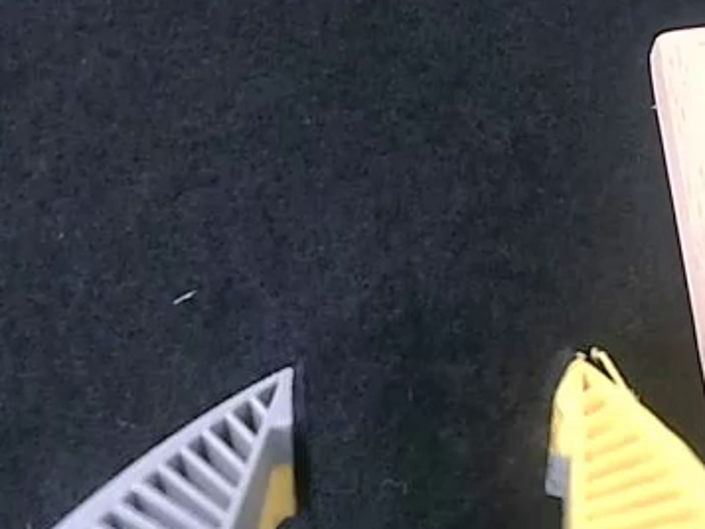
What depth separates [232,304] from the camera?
162 mm

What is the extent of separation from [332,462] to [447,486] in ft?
0.063

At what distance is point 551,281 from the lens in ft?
0.513

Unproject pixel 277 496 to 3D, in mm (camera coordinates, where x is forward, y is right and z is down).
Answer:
(118, -10, 30)

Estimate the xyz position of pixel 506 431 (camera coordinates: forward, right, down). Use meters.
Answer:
(0.149, 0.025, 0.028)

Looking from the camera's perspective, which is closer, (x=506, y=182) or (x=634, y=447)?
(x=634, y=447)

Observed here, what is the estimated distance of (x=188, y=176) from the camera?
172 mm

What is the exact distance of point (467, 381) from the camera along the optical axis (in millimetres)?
153

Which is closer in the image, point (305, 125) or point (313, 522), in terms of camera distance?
point (313, 522)

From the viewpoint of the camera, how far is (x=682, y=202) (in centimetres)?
15.7

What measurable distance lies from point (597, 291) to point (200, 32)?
94 mm

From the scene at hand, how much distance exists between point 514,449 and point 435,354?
0.020 meters

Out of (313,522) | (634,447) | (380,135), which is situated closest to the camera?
(634,447)

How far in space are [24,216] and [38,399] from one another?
3.6cm

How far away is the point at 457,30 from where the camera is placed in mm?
175

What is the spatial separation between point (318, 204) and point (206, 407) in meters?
0.042

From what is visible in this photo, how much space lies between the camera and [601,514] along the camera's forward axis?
4.05 inches

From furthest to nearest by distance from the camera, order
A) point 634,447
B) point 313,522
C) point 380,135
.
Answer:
point 380,135
point 313,522
point 634,447

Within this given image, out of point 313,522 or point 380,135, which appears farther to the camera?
point 380,135

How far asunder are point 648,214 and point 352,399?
2.41 inches

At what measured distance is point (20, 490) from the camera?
15.5 centimetres

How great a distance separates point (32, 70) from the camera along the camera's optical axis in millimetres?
184

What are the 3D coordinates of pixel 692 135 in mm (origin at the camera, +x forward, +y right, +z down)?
(161, 61, -23)
